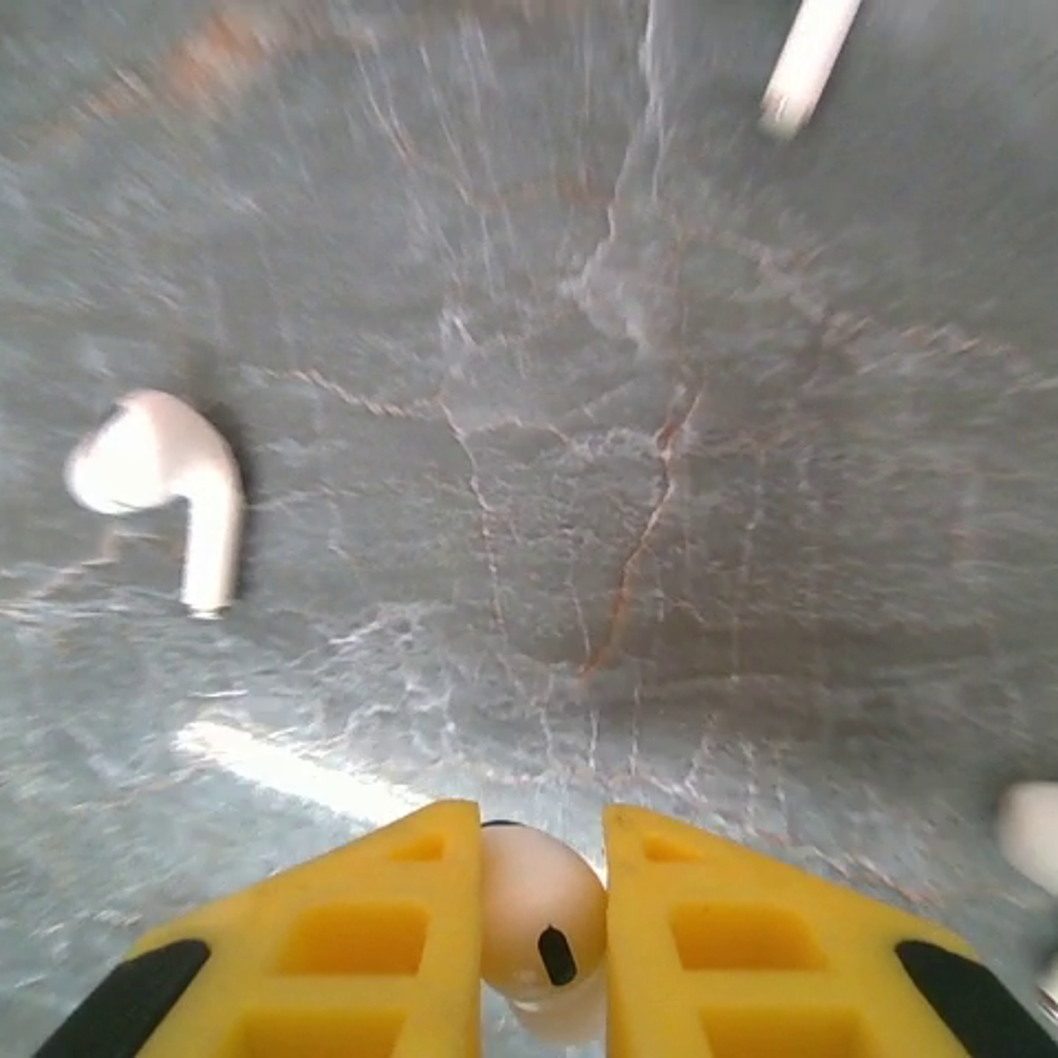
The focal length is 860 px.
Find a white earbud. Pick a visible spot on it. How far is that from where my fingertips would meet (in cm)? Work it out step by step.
Where the fingertips would meet: at (552, 845), depth ≈ 9.3 cm
White earbud: at (155, 452), depth ≈ 11.8 cm
Ahead = object depth - fingertip depth = 11.8 - 9.3 = 2.5 cm
Right of the fingertips ≈ -5.4 cm
Down from the fingertips ≈ -4.5 cm
Total distance = √(ahead² + right² + down²) = √(2.5² + (-5.4)² + (-4.5)²) = 7.5 cm
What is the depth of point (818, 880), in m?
0.07
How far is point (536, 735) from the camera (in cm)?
12.3
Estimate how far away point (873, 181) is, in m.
0.11
